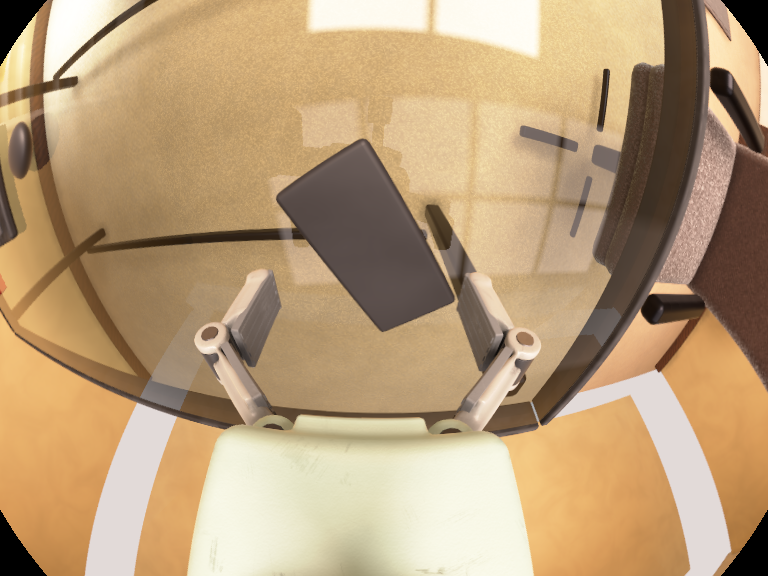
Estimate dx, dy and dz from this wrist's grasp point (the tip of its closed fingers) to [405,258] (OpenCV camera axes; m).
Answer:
(0.021, -0.018, 0.019)

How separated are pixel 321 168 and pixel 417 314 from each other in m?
0.11

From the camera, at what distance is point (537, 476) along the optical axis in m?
1.65

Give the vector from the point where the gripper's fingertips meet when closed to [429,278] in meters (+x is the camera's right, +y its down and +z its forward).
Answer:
(0.036, -0.007, 0.028)

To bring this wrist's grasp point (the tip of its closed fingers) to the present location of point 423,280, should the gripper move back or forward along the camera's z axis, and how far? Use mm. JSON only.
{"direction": "forward", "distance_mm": 29}

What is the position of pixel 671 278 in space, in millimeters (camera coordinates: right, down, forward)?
(789, -26, 426)

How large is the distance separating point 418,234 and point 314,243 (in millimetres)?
59

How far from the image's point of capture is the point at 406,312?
18.0 centimetres

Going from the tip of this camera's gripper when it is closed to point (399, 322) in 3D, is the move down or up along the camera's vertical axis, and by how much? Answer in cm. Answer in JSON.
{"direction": "down", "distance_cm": 2.4}

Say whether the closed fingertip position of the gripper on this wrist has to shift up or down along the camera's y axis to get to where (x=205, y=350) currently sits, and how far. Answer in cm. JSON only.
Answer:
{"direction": "down", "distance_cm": 2.3}

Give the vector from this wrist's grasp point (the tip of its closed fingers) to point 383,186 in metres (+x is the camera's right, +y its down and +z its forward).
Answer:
(0.008, -0.052, -0.007)

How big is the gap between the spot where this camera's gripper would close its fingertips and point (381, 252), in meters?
0.03

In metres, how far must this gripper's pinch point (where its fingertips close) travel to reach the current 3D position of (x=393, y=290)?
0.04

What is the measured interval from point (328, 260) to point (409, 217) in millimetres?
53

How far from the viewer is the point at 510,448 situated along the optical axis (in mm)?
1909

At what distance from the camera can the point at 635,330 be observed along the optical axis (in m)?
1.37

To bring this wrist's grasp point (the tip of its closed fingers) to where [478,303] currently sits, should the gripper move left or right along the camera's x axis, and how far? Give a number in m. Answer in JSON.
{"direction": "right", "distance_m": 0.050}

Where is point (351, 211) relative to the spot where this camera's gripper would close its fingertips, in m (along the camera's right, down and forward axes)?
(-0.009, -0.041, 0.001)

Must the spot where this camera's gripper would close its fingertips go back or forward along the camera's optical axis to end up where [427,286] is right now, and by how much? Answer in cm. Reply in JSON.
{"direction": "forward", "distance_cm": 3.1}

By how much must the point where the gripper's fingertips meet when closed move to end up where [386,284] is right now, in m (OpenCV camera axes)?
(0.010, -0.003, 0.030)
